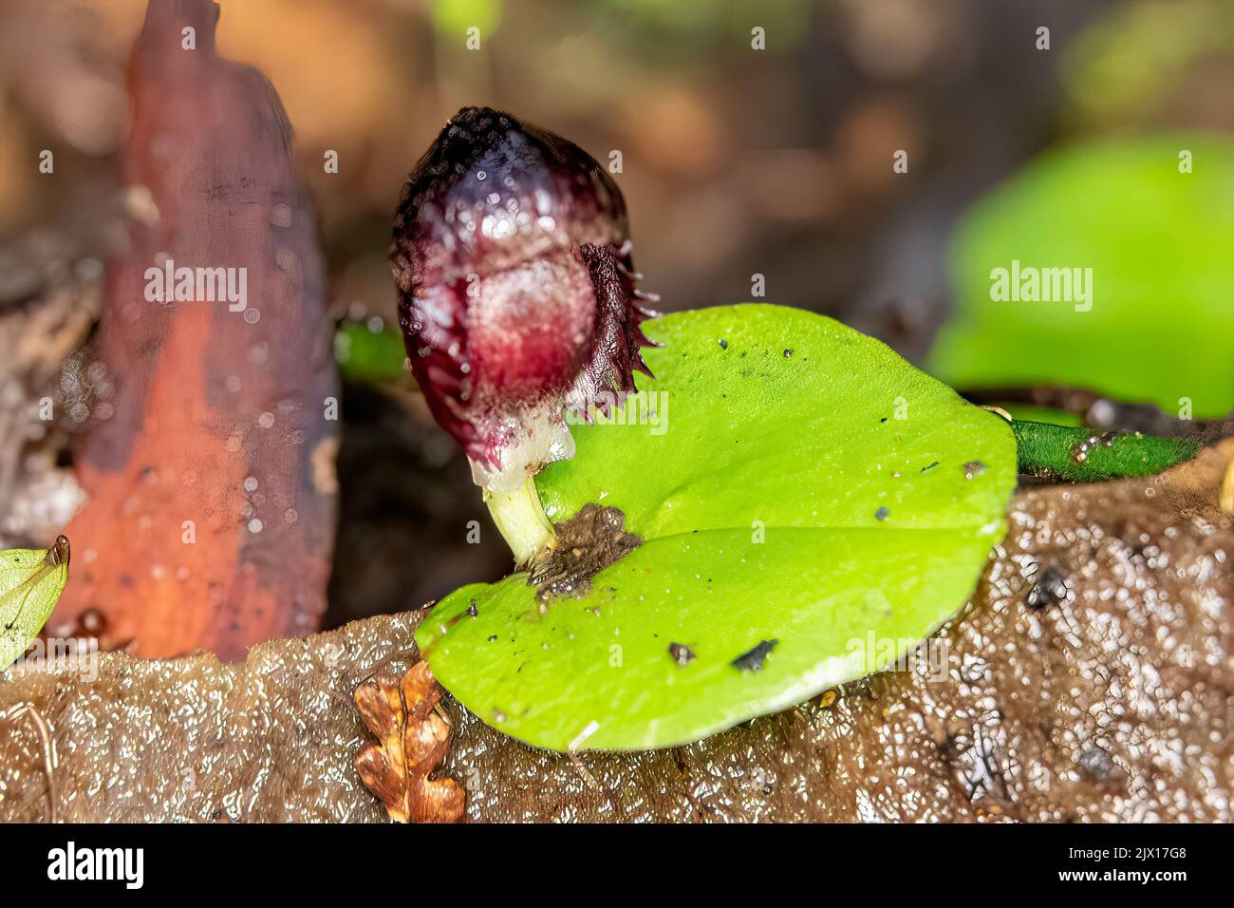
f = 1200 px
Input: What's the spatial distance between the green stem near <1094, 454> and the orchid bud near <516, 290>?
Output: 1 inch
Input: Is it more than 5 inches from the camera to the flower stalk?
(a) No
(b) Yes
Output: a
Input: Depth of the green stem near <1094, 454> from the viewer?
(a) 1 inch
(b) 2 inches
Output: b
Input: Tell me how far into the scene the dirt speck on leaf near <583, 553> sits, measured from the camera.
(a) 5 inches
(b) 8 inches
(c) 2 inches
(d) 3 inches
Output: c
